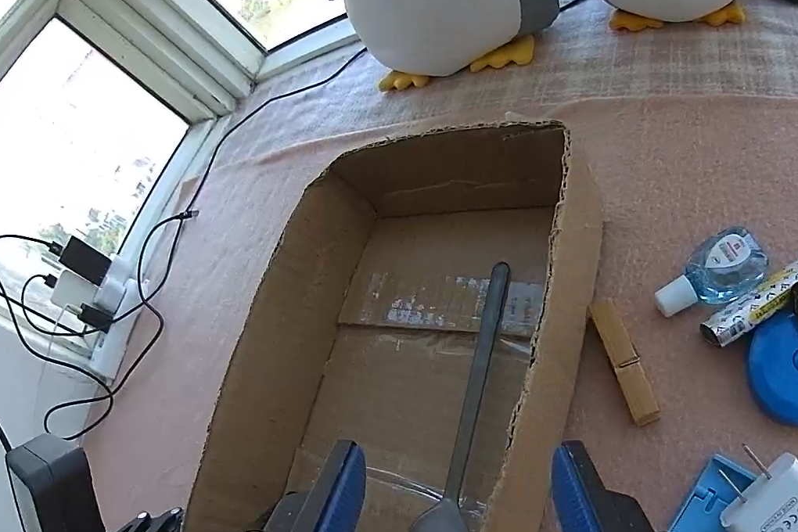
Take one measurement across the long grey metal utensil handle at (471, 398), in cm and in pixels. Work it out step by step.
Real size: about 12.1 cm
Edge pixels: (448, 499), (504, 262)
Apparent size = sqrt((504 - 448)^2 + (499 - 262)^2) = 244 px
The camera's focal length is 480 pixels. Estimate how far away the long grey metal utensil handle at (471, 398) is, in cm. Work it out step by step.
Depth = focal length * real size / apparent size = 480 * 12.1 / 244 = 23.8 cm
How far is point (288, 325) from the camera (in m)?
0.273
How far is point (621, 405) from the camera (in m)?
0.202
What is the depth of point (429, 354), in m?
0.258
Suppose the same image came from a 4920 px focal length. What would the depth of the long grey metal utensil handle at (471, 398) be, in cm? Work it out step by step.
Depth = focal length * real size / apparent size = 4920 * 12.1 / 244 = 244.0 cm
